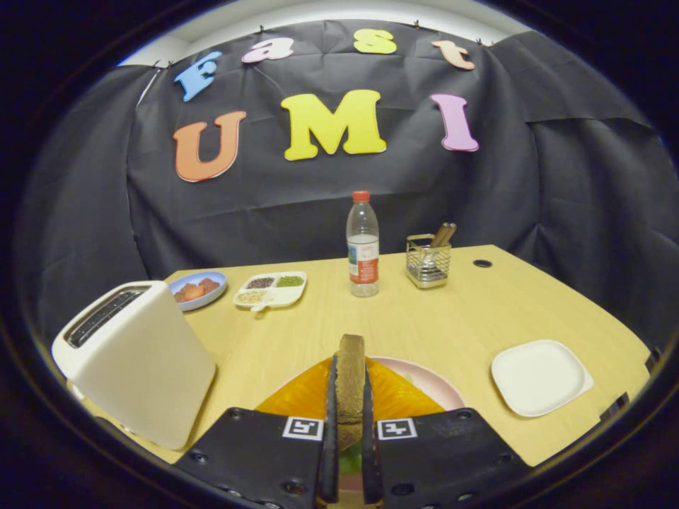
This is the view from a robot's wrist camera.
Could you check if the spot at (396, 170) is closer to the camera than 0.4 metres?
no

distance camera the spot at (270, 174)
0.714 metres

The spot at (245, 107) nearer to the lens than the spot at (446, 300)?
no

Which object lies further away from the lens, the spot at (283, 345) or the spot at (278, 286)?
the spot at (278, 286)

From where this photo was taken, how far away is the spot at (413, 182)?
0.736 metres

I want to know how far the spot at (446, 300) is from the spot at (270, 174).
0.688 metres

